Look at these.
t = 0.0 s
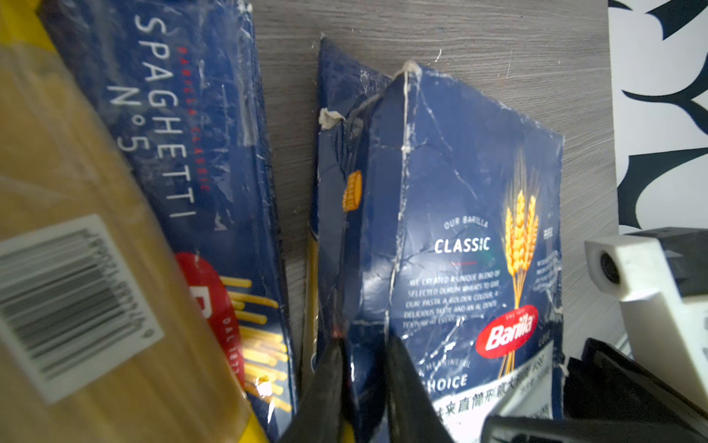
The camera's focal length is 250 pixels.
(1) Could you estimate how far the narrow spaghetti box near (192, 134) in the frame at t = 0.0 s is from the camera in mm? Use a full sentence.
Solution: The narrow spaghetti box near (192, 134) in the frame at t = 0.0 s lies at roughly 95 mm from the camera.
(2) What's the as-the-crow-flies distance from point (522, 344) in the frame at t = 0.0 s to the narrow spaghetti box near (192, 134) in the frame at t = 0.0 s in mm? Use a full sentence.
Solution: The direct distance between point (522, 344) in the frame at t = 0.0 s and the narrow spaghetti box near (192, 134) in the frame at t = 0.0 s works out to 175 mm.
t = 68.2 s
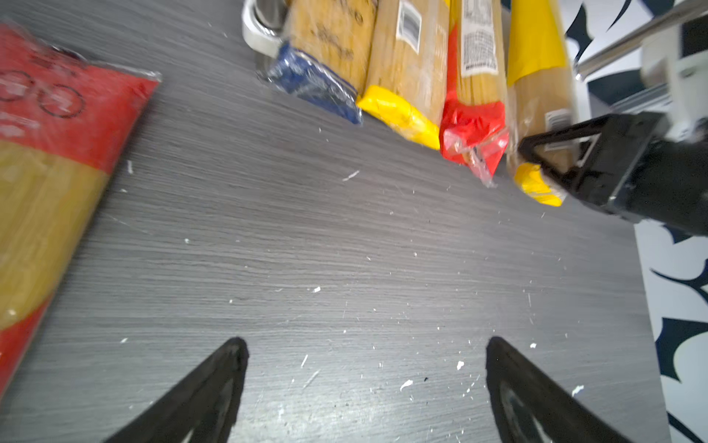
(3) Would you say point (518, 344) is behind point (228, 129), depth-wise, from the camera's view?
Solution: Yes.
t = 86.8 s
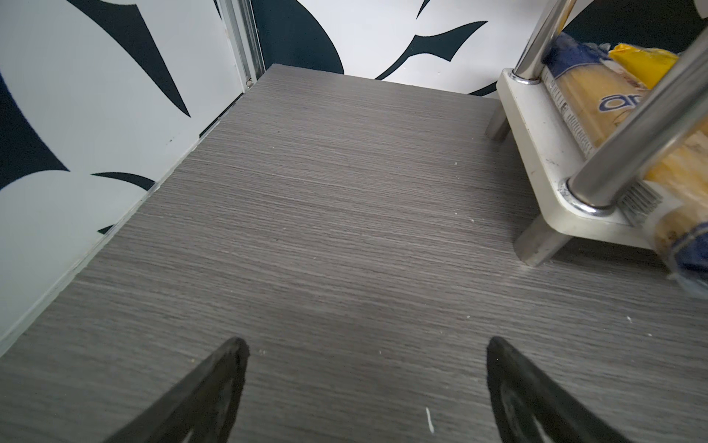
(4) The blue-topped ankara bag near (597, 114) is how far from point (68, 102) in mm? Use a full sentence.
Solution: distance from point (68, 102) to the blue-topped ankara bag near (597, 114) is roughly 410 mm
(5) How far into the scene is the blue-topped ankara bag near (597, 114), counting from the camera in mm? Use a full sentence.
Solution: In this image, the depth of the blue-topped ankara bag near (597, 114) is roughly 173 mm.
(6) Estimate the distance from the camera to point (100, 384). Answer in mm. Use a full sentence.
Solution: The distance between the lens and point (100, 384) is 136 mm.
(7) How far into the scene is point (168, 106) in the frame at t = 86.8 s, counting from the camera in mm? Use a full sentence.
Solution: Point (168, 106) in the frame at t = 86.8 s is at a depth of 292 mm.
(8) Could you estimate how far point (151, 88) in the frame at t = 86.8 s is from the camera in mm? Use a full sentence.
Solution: Seen from the camera, point (151, 88) in the frame at t = 86.8 s lies at a depth of 269 mm.
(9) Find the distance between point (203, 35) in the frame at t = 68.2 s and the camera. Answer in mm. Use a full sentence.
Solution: From where the picture was taken, point (203, 35) in the frame at t = 68.2 s is about 234 mm away.
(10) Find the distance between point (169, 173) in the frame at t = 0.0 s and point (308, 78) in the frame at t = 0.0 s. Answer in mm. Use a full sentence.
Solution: A straight line from point (169, 173) in the frame at t = 0.0 s to point (308, 78) in the frame at t = 0.0 s would be 91 mm long.
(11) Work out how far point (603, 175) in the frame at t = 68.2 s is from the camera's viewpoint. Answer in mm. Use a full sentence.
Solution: Point (603, 175) in the frame at t = 68.2 s has a depth from the camera of 193 mm.
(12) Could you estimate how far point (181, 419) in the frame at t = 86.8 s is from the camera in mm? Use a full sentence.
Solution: From the lens, point (181, 419) in the frame at t = 86.8 s is about 73 mm away.
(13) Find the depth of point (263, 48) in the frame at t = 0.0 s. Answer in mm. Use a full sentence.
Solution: The estimated depth of point (263, 48) in the frame at t = 0.0 s from the camera is 134 mm.
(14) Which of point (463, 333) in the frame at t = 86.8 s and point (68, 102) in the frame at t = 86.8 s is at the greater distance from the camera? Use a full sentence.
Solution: Out of point (463, 333) in the frame at t = 86.8 s and point (68, 102) in the frame at t = 86.8 s, the one further from the camera is point (68, 102) in the frame at t = 86.8 s.
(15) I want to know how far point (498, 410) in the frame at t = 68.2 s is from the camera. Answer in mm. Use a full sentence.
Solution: The distance between the camera and point (498, 410) in the frame at t = 68.2 s comes out to 83 mm.
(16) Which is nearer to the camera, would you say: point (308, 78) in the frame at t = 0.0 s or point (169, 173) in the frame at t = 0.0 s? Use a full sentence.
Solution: Between point (308, 78) in the frame at t = 0.0 s and point (169, 173) in the frame at t = 0.0 s, the one that comes first in depth is point (169, 173) in the frame at t = 0.0 s.
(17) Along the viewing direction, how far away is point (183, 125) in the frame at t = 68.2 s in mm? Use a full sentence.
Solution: Point (183, 125) in the frame at t = 68.2 s appears at a camera distance of 213 mm.
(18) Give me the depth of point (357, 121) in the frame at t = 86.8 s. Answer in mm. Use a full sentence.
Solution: From the lens, point (357, 121) in the frame at t = 86.8 s is about 316 mm away.
